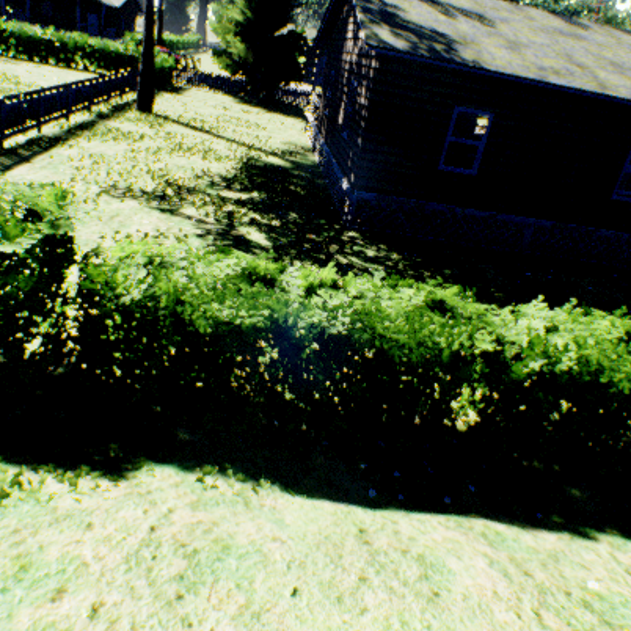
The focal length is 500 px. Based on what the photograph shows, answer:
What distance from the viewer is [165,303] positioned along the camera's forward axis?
5.01 m

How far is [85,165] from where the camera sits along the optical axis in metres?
13.7

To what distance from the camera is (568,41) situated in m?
12.9

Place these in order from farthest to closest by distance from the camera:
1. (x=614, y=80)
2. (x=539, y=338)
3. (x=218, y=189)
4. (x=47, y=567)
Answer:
(x=218, y=189) > (x=614, y=80) > (x=539, y=338) > (x=47, y=567)

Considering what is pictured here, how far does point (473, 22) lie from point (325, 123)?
7.09 metres

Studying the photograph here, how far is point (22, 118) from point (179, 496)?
14656mm

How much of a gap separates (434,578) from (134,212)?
9.93 meters

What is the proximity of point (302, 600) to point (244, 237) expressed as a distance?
8646 mm

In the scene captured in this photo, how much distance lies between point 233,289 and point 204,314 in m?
0.38

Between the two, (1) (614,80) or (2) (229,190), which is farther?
(2) (229,190)

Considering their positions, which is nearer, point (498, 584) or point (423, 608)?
point (423, 608)

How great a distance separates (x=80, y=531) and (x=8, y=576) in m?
0.51

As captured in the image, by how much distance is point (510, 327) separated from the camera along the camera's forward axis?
5.95 meters

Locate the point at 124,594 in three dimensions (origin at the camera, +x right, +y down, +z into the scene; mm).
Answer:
(-1096, 1571, 3210)

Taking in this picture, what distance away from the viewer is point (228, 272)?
5.40 metres

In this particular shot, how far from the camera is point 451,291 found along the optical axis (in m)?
6.01

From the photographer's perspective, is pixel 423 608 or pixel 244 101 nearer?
pixel 423 608

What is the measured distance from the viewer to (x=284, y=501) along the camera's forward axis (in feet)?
16.0

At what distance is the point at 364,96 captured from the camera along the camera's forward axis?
39.1 ft

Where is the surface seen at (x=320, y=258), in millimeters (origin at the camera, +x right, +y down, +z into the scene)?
(131, -1314, 10895)

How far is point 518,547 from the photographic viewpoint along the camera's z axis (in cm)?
471

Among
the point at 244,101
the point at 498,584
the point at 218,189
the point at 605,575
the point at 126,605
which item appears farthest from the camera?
the point at 244,101

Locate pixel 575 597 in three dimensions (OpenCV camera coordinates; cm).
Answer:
(192, 203, 399)
